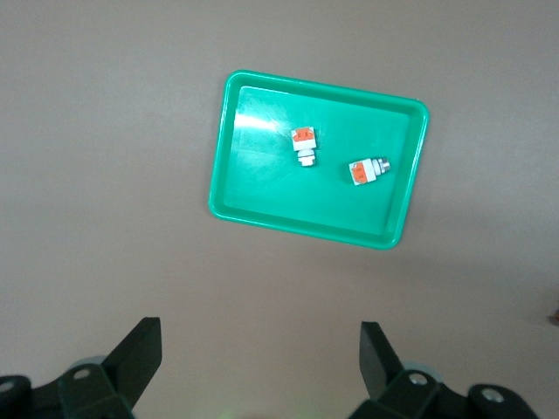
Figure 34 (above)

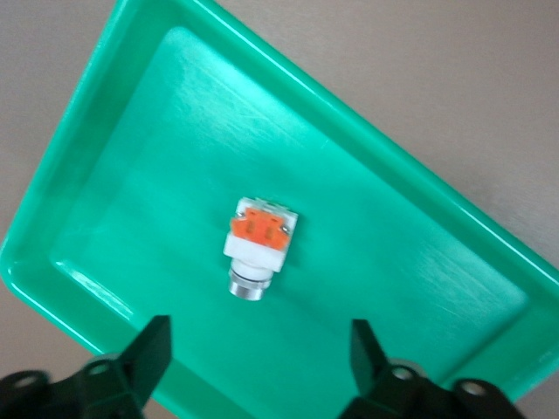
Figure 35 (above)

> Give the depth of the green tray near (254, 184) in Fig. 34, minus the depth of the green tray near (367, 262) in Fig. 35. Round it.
38 cm.
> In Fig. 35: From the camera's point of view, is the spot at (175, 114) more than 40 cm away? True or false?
False.
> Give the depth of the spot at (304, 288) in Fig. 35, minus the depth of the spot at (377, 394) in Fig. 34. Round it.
13 cm.
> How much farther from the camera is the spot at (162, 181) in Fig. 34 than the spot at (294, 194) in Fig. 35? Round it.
39 cm.
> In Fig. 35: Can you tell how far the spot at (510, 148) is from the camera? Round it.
20 cm.
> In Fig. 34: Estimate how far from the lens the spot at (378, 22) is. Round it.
55 cm.
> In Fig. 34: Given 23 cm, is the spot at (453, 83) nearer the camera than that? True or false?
False.
